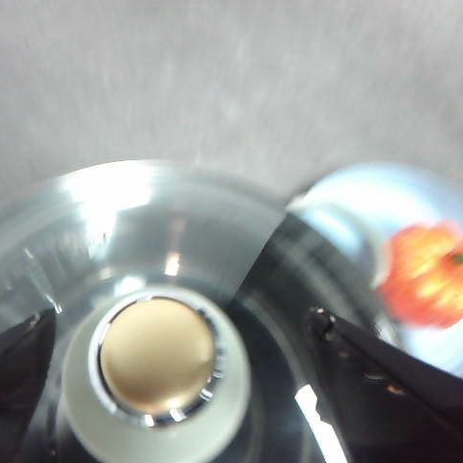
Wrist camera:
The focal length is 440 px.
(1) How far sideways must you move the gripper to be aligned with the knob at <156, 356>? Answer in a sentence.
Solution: With respect to the gripper tips, the lateral displacement of the knob at <156, 356> is 1 cm to the left.
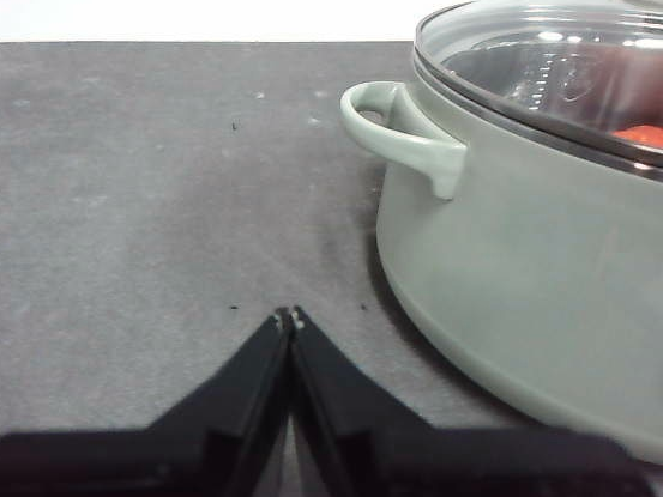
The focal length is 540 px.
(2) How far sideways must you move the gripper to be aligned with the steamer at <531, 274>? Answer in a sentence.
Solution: With respect to the gripper tips, the lateral displacement of the steamer at <531, 274> is 9 cm to the right.
